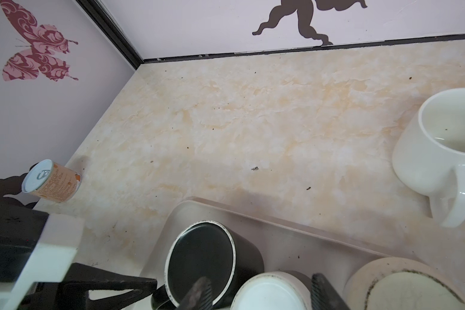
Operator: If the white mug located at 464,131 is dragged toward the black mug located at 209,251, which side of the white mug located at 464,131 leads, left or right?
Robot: left
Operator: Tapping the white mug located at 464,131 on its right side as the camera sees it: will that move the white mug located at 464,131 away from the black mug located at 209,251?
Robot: no
